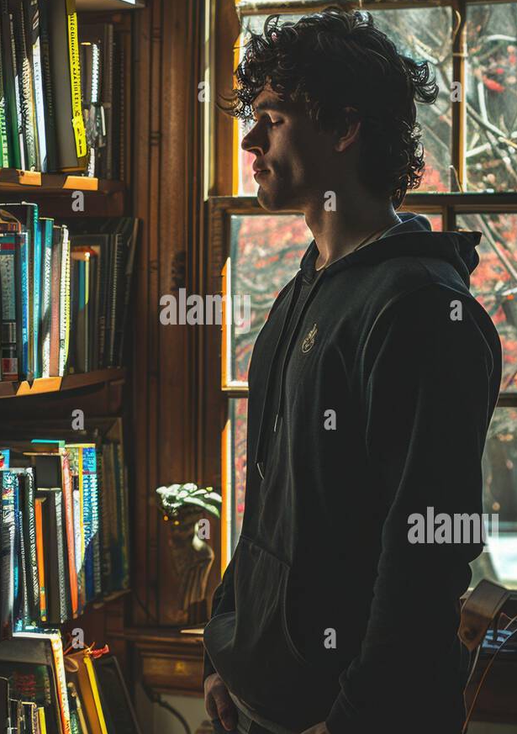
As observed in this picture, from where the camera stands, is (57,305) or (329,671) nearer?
(329,671)

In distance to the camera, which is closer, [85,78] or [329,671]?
[329,671]

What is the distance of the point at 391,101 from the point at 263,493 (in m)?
0.57

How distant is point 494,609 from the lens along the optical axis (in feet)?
6.95

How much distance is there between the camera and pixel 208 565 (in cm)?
248

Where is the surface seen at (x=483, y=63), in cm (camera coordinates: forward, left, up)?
(244, -47, 64)

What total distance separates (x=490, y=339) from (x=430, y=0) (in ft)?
4.00

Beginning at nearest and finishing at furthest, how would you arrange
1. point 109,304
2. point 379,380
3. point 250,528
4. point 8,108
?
point 379,380 < point 250,528 < point 8,108 < point 109,304

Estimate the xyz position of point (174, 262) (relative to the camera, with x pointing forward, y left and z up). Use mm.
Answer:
(2524, 184, 228)

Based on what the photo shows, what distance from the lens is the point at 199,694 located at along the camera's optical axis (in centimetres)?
252

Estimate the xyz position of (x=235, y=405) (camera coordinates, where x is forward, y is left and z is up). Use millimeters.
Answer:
(2572, 51, -86)

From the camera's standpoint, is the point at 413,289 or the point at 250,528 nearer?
the point at 413,289

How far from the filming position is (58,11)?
218cm

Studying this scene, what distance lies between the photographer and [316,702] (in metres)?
1.46

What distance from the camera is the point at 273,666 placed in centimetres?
149

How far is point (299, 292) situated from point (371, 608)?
1.79 feet

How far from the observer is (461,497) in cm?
133

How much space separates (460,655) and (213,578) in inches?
47.8

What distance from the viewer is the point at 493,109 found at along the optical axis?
8.00 feet

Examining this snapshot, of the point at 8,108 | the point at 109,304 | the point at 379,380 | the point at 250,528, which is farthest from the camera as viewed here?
the point at 109,304

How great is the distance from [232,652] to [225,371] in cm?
106

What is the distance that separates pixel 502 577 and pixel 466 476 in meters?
1.19

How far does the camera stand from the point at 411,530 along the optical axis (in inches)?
51.4
